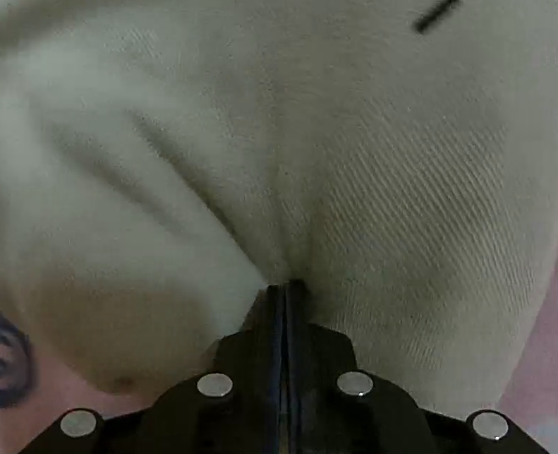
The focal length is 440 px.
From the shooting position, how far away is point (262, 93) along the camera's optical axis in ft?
0.38

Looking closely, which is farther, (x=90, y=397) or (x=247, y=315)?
(x=90, y=397)

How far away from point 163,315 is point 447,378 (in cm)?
8.6

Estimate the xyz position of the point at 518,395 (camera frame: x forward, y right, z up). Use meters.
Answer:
(0.135, 0.089, -0.064)

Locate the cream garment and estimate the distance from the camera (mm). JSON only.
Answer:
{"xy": [250, 64], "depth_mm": 114}

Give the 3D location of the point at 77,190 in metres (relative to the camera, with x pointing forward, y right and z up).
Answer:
(0.123, -0.062, 0.010)

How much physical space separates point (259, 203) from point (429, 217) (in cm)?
4.7

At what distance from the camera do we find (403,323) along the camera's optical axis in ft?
0.37

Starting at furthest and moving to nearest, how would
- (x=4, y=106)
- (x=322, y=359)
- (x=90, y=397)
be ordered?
(x=90, y=397) > (x=4, y=106) > (x=322, y=359)

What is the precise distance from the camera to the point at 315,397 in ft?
0.28

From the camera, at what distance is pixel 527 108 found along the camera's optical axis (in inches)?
3.99

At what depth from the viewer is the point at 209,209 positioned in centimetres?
12.5

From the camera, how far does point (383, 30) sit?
104 mm

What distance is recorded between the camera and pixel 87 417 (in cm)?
7.5

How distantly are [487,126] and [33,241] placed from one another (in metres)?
0.14

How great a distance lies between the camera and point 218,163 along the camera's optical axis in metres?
0.12

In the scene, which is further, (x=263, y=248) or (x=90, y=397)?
(x=90, y=397)

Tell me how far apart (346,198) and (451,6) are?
6.0 centimetres
